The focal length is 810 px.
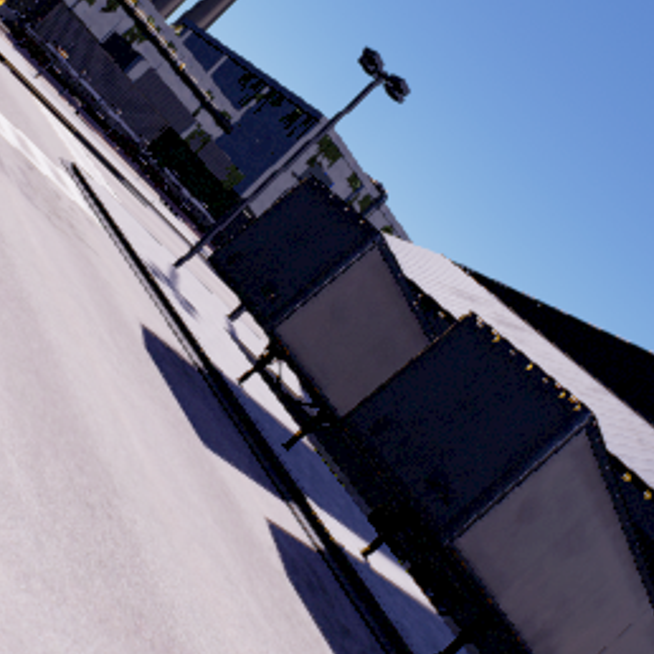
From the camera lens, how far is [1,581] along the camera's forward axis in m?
5.33

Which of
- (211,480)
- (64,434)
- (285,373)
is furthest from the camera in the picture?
(285,373)

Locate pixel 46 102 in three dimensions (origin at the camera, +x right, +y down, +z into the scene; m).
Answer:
(-13.13, -10.51, 35.36)

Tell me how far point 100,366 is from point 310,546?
5.26m

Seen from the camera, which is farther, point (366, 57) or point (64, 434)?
point (366, 57)

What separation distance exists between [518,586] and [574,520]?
55.5 inches

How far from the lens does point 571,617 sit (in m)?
16.5

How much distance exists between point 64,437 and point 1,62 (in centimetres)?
3020

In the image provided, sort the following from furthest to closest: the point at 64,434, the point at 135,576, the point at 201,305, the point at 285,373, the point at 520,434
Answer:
the point at 285,373, the point at 201,305, the point at 520,434, the point at 64,434, the point at 135,576

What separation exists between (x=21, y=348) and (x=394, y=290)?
919 cm

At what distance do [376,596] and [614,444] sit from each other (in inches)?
418

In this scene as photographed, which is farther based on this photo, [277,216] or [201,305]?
[201,305]

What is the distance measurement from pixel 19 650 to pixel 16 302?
223 inches

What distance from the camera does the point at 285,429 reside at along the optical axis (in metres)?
20.3

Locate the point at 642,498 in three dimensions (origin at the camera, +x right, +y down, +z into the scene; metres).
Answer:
(9.22, 4.76, 27.06)

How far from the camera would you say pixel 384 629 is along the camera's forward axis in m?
13.9

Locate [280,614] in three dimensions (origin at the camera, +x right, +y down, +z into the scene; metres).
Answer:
(-0.63, 3.20, 10.12)

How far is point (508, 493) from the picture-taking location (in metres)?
12.5

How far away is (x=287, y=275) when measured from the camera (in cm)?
1579

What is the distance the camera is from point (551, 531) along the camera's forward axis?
13964 mm

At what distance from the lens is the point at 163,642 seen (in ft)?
22.4

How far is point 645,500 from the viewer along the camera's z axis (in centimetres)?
2700

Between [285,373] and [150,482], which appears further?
[285,373]
